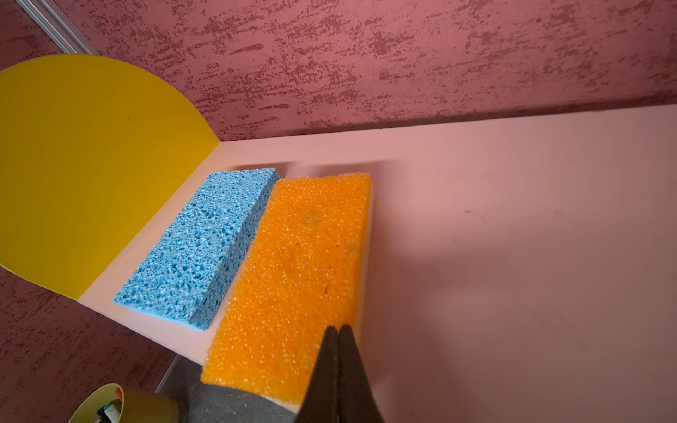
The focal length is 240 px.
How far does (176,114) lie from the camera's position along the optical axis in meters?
0.257

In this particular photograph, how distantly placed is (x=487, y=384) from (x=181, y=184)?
301mm

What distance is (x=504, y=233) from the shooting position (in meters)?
0.126

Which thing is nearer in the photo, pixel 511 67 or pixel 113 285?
pixel 113 285

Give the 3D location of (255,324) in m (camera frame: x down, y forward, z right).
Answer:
(0.052, 0.111, -0.037)

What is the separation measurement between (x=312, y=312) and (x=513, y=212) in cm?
11.9

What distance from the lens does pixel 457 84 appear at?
0.299m

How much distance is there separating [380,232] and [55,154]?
247mm

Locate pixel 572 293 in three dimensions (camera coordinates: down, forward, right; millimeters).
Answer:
(35, 101, 102)

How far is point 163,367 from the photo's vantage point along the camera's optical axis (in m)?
0.621

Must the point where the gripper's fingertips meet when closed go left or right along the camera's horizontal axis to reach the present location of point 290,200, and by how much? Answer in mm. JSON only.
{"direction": "left", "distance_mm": 28}

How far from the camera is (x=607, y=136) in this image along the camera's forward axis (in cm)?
14.3

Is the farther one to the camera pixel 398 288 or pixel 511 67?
pixel 511 67

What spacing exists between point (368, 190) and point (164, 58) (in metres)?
0.476

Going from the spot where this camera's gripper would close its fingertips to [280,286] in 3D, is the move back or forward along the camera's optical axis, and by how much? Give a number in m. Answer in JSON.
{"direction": "forward", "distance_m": 0.025}

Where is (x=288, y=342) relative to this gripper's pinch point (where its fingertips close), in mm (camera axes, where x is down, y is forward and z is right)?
(4, 7, -18)

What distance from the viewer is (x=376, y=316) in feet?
0.391

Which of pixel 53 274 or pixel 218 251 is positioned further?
pixel 53 274

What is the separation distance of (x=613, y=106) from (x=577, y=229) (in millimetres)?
273

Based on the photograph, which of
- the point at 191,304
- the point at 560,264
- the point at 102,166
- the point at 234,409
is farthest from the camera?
the point at 234,409

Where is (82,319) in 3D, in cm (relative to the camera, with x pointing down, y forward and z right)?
(21.6, 47.8, -50.6)

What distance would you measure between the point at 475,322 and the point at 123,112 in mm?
305

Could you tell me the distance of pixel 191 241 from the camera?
174 mm

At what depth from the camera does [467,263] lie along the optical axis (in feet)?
0.399

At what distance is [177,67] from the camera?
0.421 m

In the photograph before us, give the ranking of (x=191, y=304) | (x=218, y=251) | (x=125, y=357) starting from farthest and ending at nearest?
(x=125, y=357)
(x=218, y=251)
(x=191, y=304)

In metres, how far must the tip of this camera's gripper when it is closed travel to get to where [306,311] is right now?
0.018
